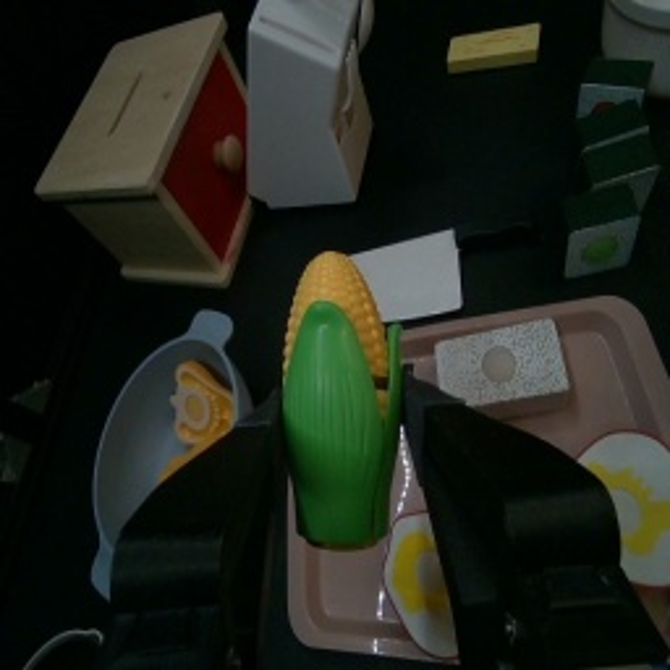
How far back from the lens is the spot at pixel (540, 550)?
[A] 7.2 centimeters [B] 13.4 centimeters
[A] 7.2 centimeters
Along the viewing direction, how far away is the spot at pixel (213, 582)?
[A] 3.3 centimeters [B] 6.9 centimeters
[B] 6.9 centimeters
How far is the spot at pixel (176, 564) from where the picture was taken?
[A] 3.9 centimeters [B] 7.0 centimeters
[B] 7.0 centimeters
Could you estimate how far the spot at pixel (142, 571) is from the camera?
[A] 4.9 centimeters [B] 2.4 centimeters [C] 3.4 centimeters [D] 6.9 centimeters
[D] 6.9 centimeters
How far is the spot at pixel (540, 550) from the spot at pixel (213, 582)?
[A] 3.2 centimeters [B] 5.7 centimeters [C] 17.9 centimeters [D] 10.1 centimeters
[B] 5.7 centimeters
